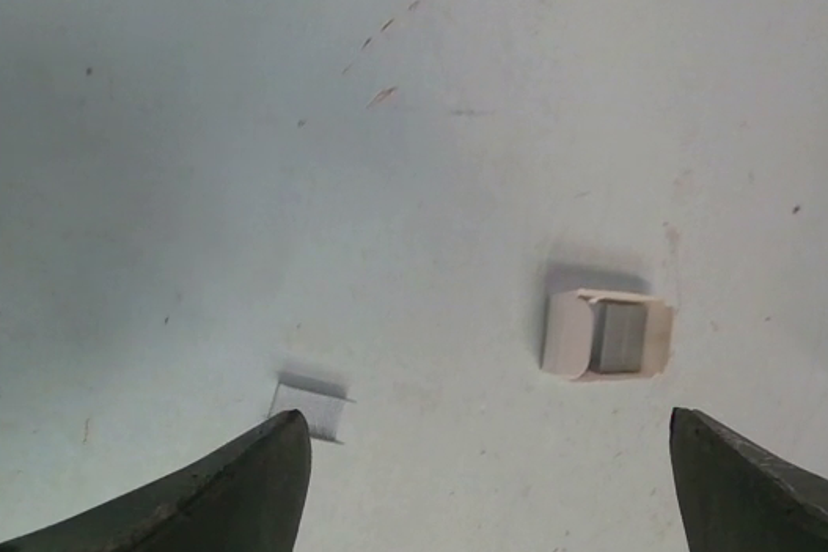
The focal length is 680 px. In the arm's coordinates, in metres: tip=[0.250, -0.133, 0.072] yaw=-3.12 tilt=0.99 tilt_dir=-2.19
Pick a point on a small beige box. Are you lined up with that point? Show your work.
Small beige box: pixel (610, 327)
Where the gripper would land, going straight down: (341, 382)
Error right in the picture ≈ 0.113 m
Error up in the picture ≈ 0.007 m
Picture right, in the arm's axes = (cos(yaw), sin(yaw)) = (cos(-3.12), sin(-3.12)) = (-1.000, -0.022)
Picture up, in the arm's axes = (-sin(yaw), cos(yaw)) = (0.022, -1.000)
Move = error right × picture right + error up × picture up = 0.113 × (-1.000, -0.022) + 0.007 × (0.022, -1.000) = (-0.113, -0.009) m
New position = tip + move = (0.250, -0.133) + (-0.113, -0.009) = (0.137, -0.142) m
Length of the move = √((-0.113)² + (-0.009)²) = 0.113 m
Lined up (within 0.02 m)? 0.113 ≥ 0.02, so no
